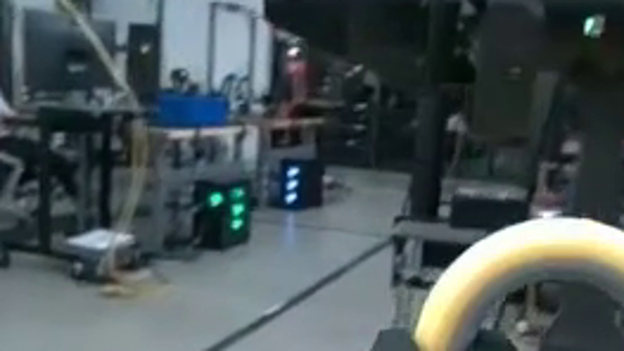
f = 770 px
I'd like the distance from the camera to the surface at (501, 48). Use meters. Approx. 0.267 m.
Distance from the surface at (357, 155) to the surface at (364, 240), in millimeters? Approx. 742 mm.
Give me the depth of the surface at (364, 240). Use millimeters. Approx. 5674 mm.
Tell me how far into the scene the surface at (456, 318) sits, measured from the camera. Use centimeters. Approx. 9.8 cm.
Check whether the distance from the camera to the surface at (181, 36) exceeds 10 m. No.
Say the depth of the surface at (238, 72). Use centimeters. Approx. 582.4 cm.
